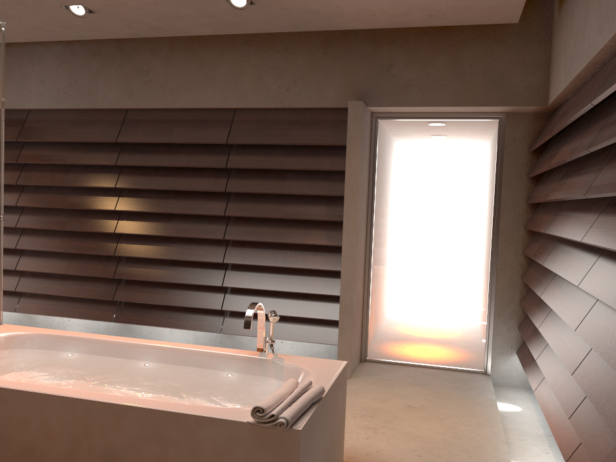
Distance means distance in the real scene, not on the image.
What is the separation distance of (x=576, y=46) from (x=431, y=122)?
144 cm

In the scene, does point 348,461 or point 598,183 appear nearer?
point 598,183

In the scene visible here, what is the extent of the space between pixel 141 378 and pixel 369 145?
8.67ft

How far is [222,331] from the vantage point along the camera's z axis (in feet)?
15.0

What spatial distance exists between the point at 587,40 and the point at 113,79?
361 cm

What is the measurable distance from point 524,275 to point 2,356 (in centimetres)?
343

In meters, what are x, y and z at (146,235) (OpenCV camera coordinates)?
(-1.34, 0.03, 4.72)

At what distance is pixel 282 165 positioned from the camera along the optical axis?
4.41 meters

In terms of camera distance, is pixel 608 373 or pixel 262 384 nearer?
pixel 608 373

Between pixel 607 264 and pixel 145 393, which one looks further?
pixel 145 393

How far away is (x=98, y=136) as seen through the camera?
4.80 meters

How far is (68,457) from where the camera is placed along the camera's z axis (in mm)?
2143

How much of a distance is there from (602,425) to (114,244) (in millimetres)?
3896

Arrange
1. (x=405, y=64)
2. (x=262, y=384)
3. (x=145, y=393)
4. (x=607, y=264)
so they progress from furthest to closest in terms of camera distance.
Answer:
1. (x=405, y=64)
2. (x=262, y=384)
3. (x=145, y=393)
4. (x=607, y=264)

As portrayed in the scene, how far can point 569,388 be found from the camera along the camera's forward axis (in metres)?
2.64

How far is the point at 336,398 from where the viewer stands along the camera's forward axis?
8.31ft

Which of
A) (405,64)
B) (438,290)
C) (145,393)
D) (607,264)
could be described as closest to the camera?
(607,264)

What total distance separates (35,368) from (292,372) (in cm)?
124

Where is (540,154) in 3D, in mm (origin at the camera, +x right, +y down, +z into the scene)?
(1719, -566, 4261)

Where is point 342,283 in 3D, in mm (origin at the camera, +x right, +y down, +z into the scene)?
(252, 381, 4139)

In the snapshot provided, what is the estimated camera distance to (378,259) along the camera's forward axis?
4.61 meters

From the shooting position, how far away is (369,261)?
4619 mm

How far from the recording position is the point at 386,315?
15.1 feet
